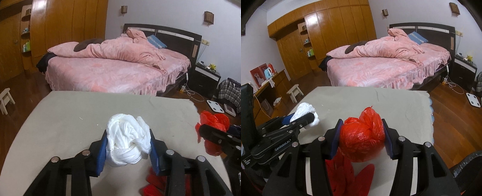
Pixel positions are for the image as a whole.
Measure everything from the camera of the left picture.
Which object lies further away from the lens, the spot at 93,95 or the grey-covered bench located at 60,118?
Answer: the spot at 93,95
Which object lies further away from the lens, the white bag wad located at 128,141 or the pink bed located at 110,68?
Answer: the pink bed
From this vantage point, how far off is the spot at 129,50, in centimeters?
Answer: 88.8 centimeters
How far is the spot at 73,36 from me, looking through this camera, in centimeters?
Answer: 241.8 centimeters
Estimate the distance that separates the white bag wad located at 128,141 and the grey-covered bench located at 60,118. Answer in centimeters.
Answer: 24.5 centimeters
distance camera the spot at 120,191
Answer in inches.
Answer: 5.2 inches
